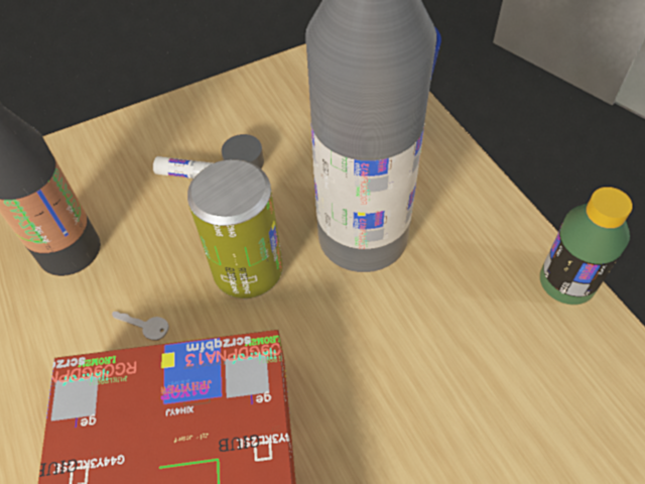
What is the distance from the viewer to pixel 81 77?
166.9cm

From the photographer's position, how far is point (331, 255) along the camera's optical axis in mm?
590

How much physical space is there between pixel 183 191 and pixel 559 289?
0.379 meters

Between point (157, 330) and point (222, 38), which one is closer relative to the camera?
point (157, 330)

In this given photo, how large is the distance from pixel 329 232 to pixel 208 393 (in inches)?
7.01

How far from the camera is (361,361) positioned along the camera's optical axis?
0.538 metres

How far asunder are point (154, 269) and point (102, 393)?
156 millimetres

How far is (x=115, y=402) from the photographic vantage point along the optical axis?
46.4cm

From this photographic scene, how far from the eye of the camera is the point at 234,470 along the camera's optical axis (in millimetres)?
433

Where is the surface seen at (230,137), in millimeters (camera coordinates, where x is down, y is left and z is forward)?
(-110, 97, 664)

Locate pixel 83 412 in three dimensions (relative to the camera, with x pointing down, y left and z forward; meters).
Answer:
(0.124, 0.174, 0.460)

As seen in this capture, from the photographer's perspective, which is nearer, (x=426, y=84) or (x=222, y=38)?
(x=426, y=84)

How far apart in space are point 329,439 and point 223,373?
4.04 inches

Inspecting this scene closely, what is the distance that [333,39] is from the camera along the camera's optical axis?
0.397 m

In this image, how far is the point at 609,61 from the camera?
1480 mm

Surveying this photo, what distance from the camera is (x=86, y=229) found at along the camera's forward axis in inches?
22.89

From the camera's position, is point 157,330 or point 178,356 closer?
point 178,356
